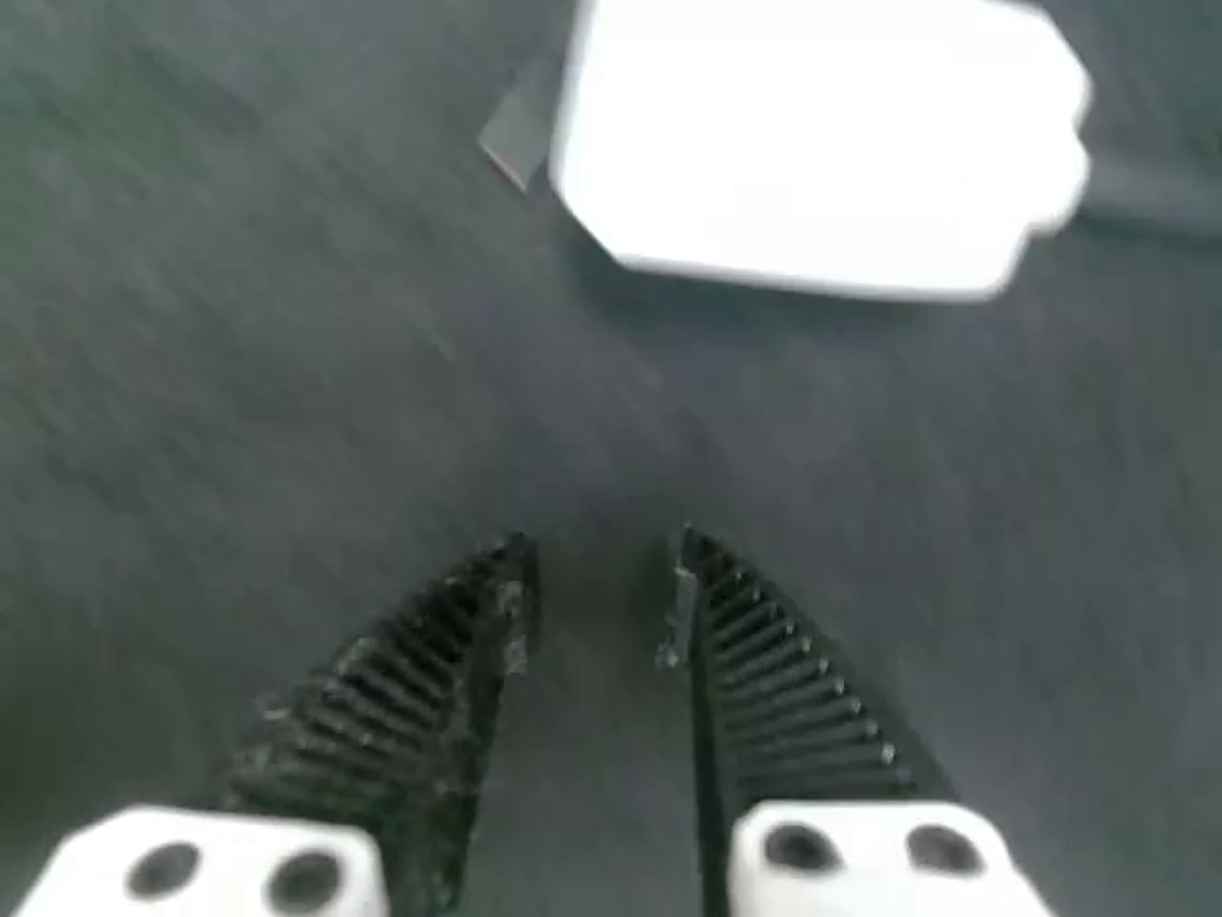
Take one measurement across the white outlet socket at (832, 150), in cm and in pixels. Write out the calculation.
Physical size ≈ 6.7 cm
Edge pixels: (550, 150), (1087, 150)
Size in the image = 1087 - 550 = 537 px
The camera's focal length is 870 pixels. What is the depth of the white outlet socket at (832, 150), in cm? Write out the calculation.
Depth = focal length × physical size / size in the image = 870 × 6.7 / 537 = 10.9 cm
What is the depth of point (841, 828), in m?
0.075
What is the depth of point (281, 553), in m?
0.136
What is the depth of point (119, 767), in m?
0.154
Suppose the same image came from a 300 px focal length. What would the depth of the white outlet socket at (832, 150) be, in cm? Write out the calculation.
Depth = focal length × physical size / size in the image = 300 × 6.7 / 537 = 3.7 cm
